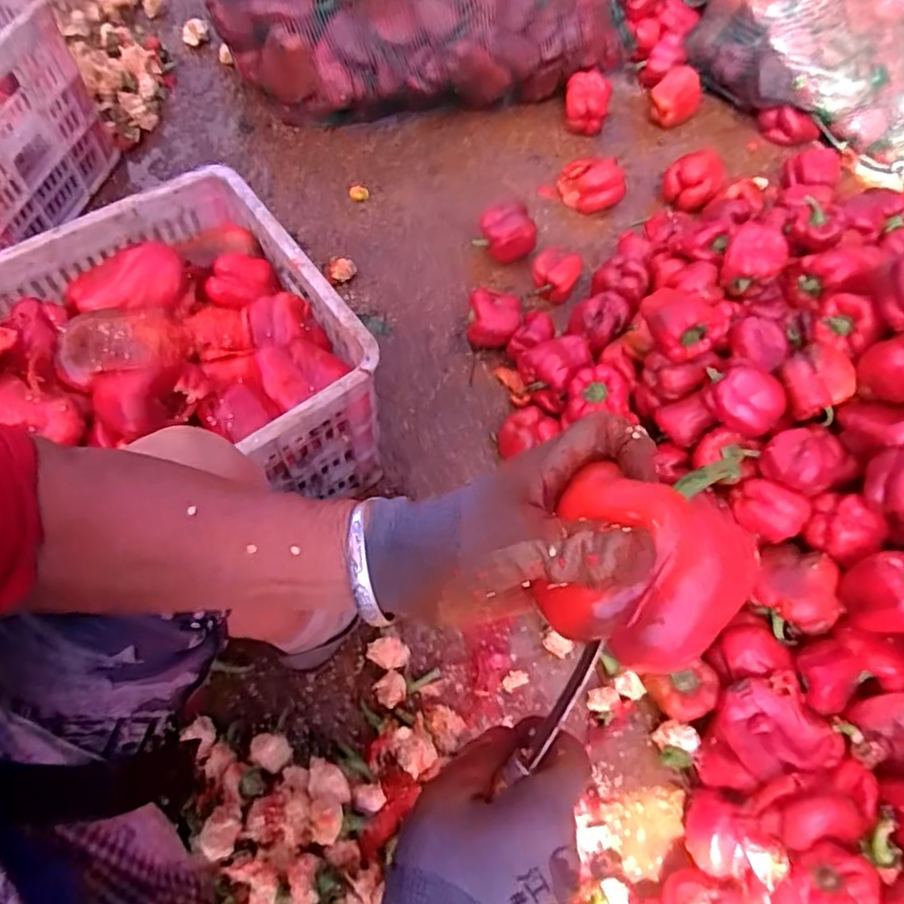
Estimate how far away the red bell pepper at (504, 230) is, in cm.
105.1
